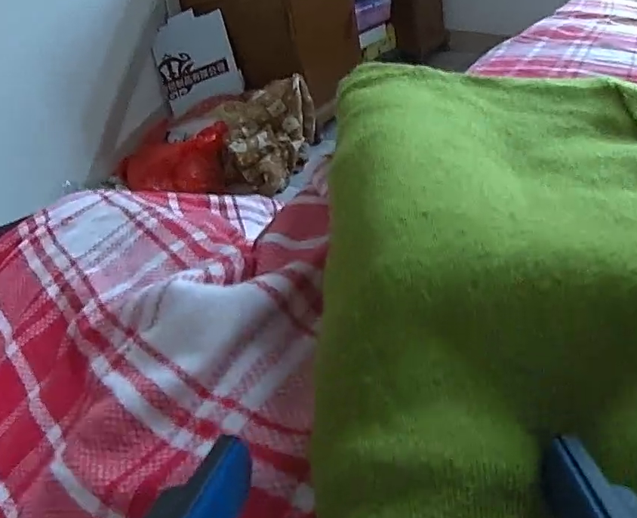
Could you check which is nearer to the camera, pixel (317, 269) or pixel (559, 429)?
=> pixel (559, 429)
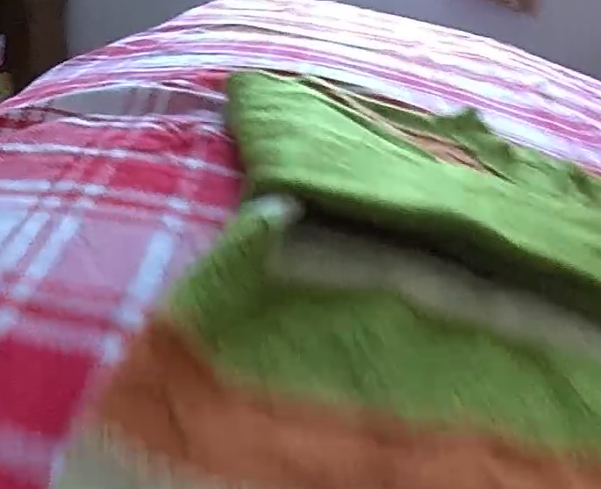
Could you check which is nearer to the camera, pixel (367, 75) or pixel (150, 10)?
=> pixel (367, 75)
